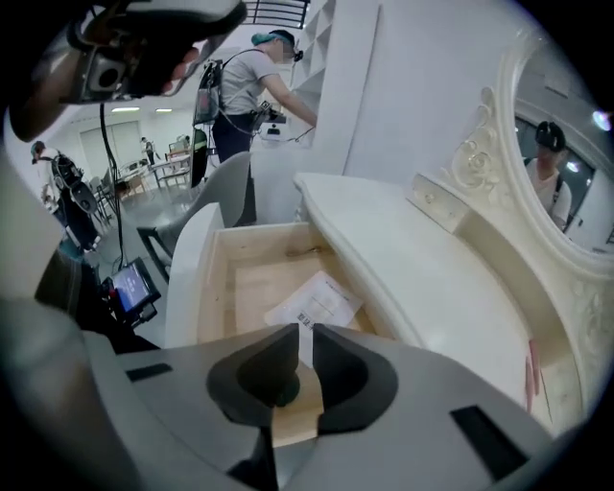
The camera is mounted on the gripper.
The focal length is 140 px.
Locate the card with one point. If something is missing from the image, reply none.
x=317, y=301

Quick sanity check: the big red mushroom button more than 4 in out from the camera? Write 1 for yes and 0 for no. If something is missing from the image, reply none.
none

